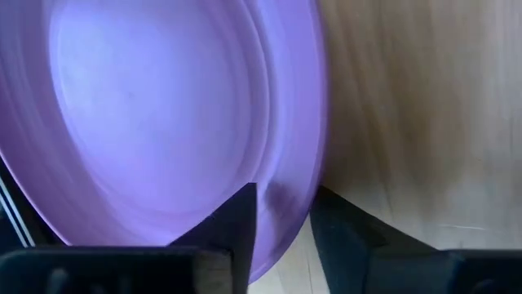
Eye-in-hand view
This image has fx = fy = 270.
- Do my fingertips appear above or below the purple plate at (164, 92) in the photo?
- below
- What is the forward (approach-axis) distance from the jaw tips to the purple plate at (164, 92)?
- approx. 2.2 centimetres
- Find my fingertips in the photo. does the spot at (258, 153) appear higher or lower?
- higher
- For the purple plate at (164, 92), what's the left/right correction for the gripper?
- 5.4 centimetres to the left
